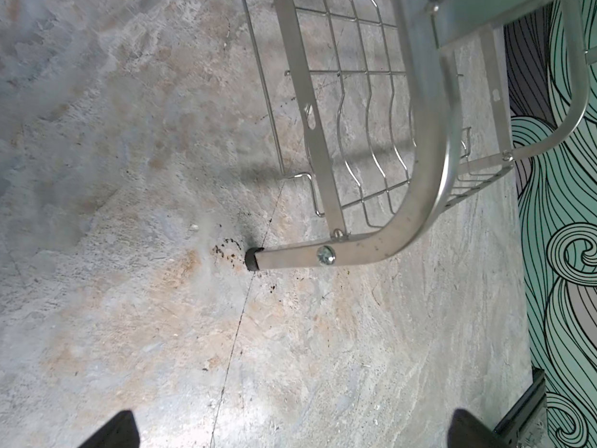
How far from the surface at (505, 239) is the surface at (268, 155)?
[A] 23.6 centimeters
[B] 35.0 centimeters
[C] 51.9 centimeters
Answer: C
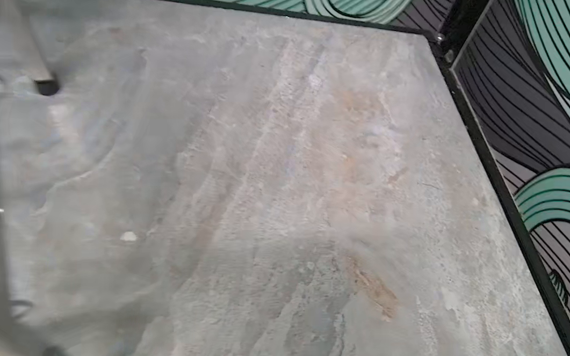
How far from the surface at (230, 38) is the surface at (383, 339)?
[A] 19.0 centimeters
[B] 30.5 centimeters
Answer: B
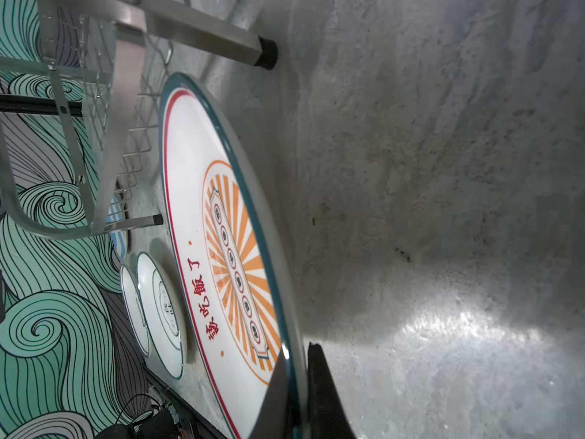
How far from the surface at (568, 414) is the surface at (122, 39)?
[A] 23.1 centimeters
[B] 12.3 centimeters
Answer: A
